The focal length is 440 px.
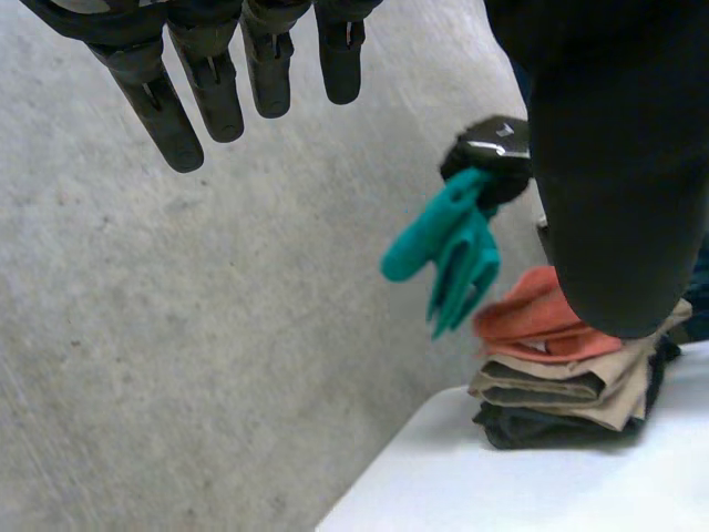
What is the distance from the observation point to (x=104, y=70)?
2.342 feet

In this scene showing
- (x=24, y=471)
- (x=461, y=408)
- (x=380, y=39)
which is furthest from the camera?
(x=380, y=39)

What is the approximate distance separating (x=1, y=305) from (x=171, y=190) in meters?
0.29

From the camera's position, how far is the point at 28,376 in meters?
0.52

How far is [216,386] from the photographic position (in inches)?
26.24

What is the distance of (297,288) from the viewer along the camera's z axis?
830 mm

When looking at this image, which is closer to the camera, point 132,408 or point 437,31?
point 132,408

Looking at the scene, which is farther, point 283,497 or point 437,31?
point 437,31

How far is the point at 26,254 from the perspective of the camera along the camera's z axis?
557 mm

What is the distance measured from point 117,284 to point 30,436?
8.38 inches

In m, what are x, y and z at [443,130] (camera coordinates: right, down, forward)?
(0.289, -0.459, 1.426)

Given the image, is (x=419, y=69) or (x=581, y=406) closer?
(x=581, y=406)

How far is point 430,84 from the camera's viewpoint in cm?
147.4

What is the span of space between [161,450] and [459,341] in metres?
0.75

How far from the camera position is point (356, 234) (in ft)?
3.25

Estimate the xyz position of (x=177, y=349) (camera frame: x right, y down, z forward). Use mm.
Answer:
(-265, 119, 645)

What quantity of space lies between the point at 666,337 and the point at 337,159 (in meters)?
0.73

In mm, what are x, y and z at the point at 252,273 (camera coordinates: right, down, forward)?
(-184, 6, 775)

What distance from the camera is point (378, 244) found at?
102.8 cm

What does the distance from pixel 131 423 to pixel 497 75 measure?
1.99 meters

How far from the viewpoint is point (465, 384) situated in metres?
1.08

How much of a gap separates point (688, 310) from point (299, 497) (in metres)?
0.64

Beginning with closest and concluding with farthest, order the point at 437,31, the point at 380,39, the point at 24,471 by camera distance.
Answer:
the point at 24,471, the point at 380,39, the point at 437,31
